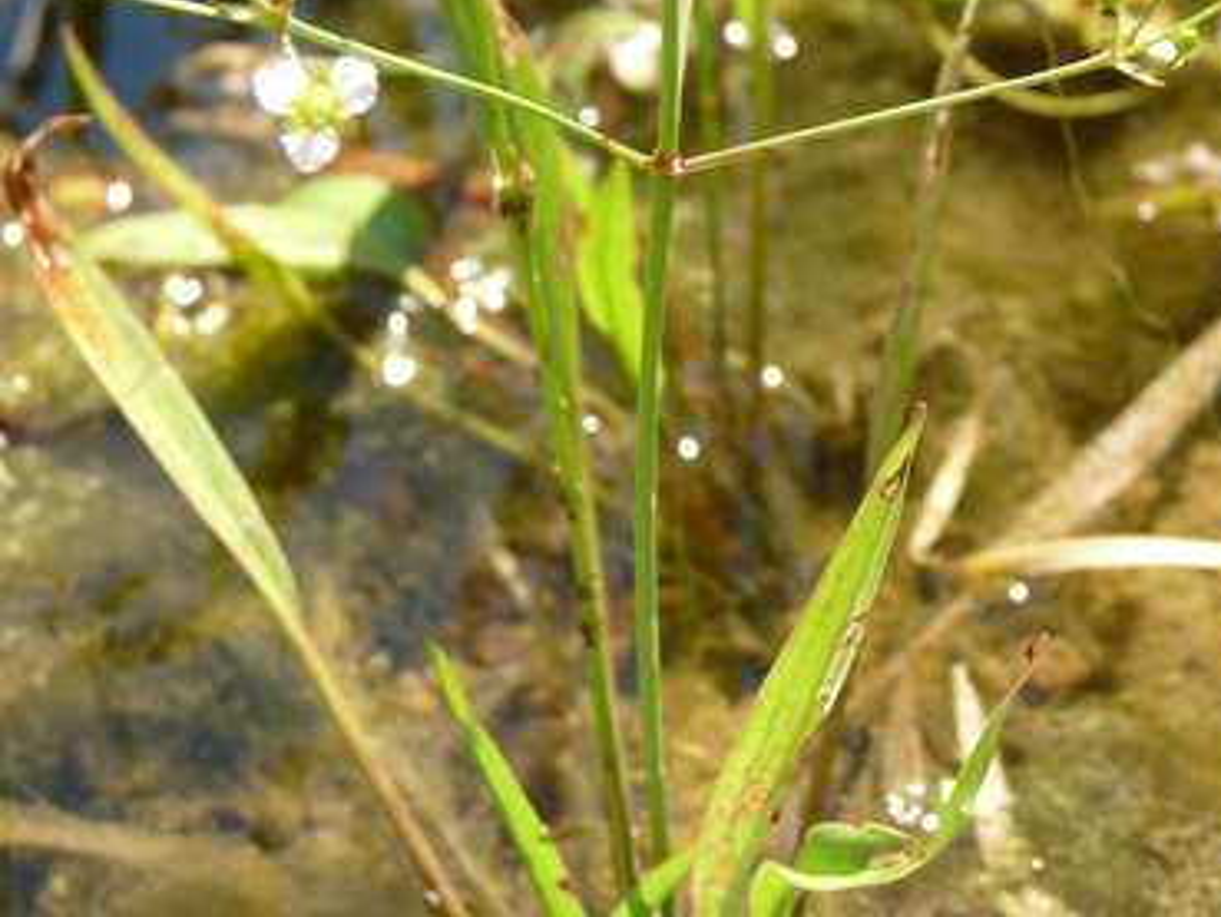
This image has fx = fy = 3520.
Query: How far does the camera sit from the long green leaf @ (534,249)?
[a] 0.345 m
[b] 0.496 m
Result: [a]
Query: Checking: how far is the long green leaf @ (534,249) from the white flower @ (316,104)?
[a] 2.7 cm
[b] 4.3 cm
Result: [b]
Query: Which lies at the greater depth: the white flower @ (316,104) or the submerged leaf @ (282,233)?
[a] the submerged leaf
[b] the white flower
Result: [a]
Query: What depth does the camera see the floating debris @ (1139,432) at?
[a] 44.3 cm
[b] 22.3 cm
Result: [a]
